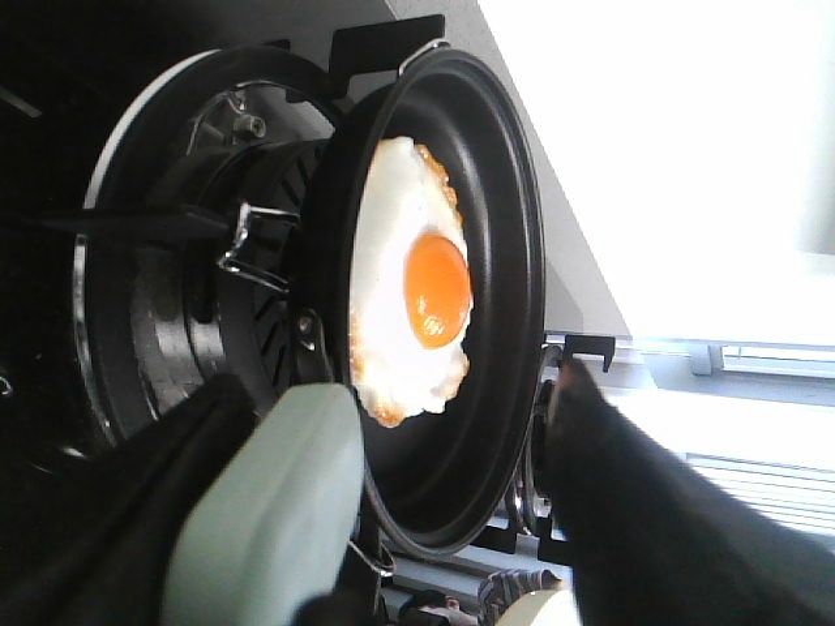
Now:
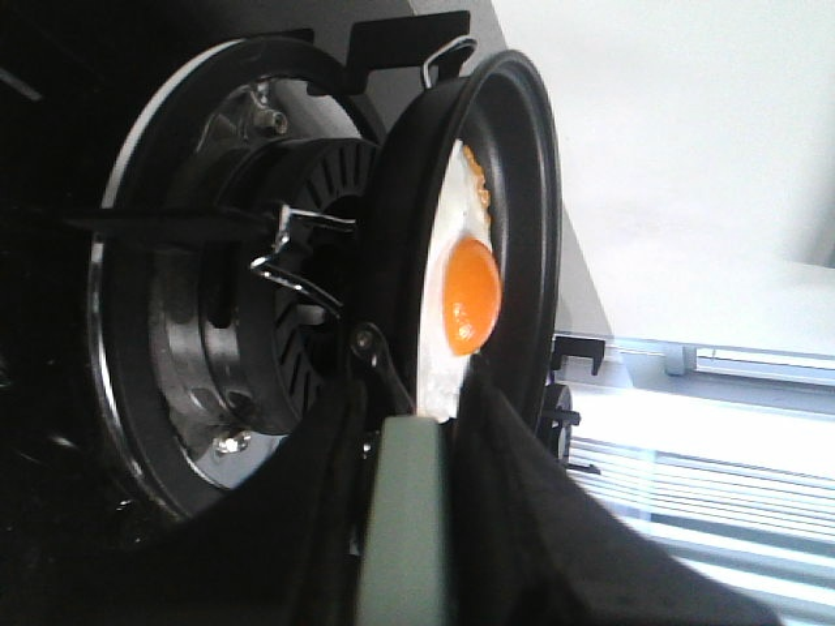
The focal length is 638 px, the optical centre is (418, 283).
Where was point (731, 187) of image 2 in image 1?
[735, 178]
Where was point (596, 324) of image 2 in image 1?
[612, 323]
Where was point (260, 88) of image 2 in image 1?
[238, 95]
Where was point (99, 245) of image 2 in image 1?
[82, 246]
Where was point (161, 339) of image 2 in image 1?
[147, 335]
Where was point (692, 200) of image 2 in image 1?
[697, 193]
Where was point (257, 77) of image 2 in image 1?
[235, 85]
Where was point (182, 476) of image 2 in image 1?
hidden
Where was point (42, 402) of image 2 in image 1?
[33, 395]
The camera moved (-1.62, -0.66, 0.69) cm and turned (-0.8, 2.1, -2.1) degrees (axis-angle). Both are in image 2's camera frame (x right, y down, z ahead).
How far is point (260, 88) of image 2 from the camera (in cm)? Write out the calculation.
Same point in image 1: (238, 95)
Lens distortion: small
Corrected for the turn = (238, 95) rotated by (0.8, -2.1, 2.1) degrees = (219, 76)
Disparity in x = 219 - 260 = -41 px
Pixels from centre = 219 - 418 = -199 px
Depth = (focal length * move right - pixels from centre * move ahead) / disparity = (638 * (-1.62) - (-199) * 0.69) / (-41) = (-1033.56 - (-137.31)) / (-41) = -896.25 / (-41) = 21.9 cm
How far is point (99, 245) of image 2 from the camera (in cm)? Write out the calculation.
Same point in image 1: (82, 246)
Lens distortion: small
Corrected for the turn = (82, 246) rotated by (0.8, -2.1, 2.1) degrees = (53, 223)
Disparity in x = 53 - 99 = -46 px
Pixels from centre = 53 - 418 = -365 px
Depth = (focal length * move right - pixels from centre * move ahead) / disparity = (638 * (-1.62) - (-365) * 0.69) / (-46) = (-1033.56 - (-251.85)) / (-46) = -781.71 / (-46) = 17.0 cm
